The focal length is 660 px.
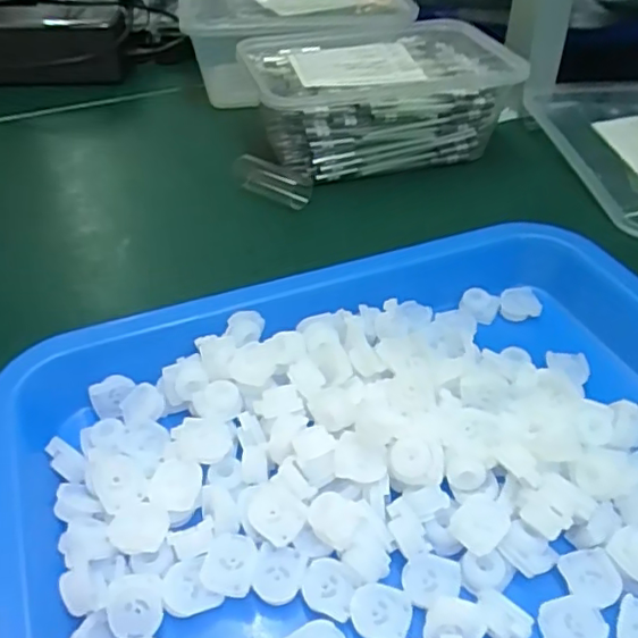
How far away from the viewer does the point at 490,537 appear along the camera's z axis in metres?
0.219

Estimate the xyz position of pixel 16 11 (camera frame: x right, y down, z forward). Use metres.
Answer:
(-0.257, -0.261, 0.564)

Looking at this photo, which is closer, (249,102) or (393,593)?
(393,593)

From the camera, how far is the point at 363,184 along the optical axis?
45.1 cm

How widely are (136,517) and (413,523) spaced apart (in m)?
0.095

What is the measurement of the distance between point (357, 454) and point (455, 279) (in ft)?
0.430

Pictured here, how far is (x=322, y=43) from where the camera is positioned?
484mm

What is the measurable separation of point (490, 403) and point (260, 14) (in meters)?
0.372

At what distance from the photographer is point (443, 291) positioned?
33.0 centimetres

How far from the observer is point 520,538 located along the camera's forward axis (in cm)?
22.3

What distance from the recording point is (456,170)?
1.530ft

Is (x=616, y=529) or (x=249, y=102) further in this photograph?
(x=249, y=102)

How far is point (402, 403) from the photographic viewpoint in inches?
9.70

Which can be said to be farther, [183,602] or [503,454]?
[503,454]

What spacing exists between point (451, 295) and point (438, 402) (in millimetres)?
88

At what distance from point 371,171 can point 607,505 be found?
28.0 centimetres

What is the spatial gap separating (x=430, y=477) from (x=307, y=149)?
0.252 meters

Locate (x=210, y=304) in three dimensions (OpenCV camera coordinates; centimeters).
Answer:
(-4.8, -0.6, 29.6)

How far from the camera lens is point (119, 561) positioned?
221 millimetres

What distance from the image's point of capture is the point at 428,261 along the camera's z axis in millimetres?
325

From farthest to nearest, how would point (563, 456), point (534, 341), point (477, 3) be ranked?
point (477, 3), point (534, 341), point (563, 456)

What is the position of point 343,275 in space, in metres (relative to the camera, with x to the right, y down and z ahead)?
(0.012, -0.021, 0.313)

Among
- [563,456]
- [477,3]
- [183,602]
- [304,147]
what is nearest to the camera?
[183,602]
